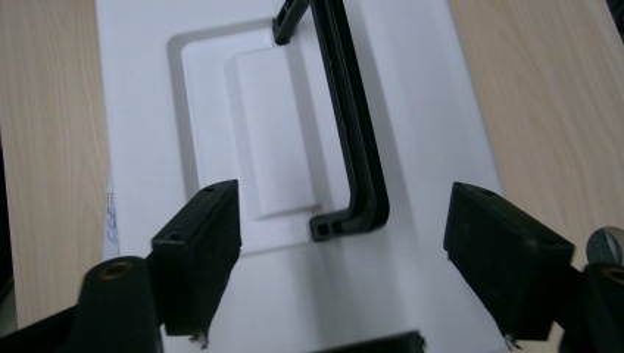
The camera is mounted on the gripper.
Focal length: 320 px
What margin of depth does the spot at x=621, y=144 have over the spot at x=233, y=155 in centimeters? Return JSON. Answer: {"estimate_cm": 15.2}
Along the viewing direction, how far away is the spot at x=184, y=59 in centimeters? Return JSON. Answer: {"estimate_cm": 15.5}
Find the distance between the spot at x=49, y=305 and the camera. [centimeters] Return JSON. Answer: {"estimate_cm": 27.1}
Ranking the spot at x=454, y=153 and the spot at x=470, y=44 by distance from the camera, which comes out farther? Return JSON. Answer: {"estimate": "spot at x=470, y=44"}
